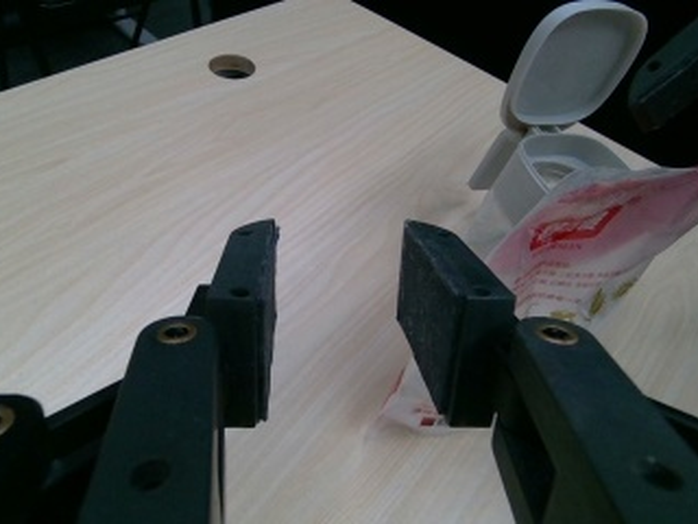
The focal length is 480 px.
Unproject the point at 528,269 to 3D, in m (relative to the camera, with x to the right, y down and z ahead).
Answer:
(0.063, 0.003, 0.174)

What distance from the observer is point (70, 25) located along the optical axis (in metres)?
1.459

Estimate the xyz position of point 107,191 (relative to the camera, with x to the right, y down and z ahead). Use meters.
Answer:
(-0.187, -0.055, 0.351)

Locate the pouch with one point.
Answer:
[596, 232]

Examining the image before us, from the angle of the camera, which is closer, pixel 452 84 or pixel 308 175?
pixel 308 175

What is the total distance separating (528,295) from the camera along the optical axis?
184 mm

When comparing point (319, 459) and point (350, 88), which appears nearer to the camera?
point (319, 459)

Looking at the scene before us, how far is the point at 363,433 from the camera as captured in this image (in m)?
0.280

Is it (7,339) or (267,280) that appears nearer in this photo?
(267,280)

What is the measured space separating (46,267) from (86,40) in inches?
62.01

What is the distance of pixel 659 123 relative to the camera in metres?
0.148

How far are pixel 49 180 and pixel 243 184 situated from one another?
0.150 meters

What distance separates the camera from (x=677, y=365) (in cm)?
36.4

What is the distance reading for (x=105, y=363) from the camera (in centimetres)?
27.0

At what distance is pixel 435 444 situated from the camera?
285mm

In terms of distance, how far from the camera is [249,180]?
1.282 feet

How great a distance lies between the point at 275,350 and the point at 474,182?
0.216 meters

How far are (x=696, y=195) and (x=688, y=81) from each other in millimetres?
33
